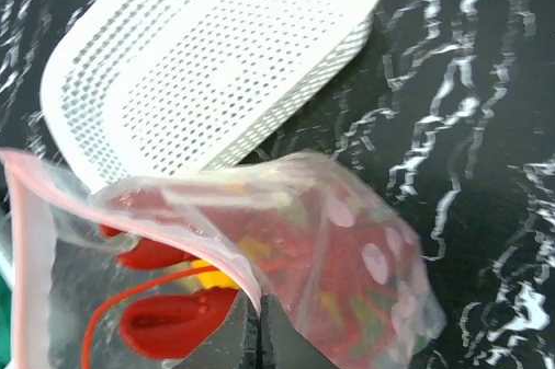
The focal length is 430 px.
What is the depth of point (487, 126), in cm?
39.5
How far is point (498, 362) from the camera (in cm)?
36.4
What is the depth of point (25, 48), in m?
0.62
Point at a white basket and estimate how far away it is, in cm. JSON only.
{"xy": [178, 71], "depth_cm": 51.2}
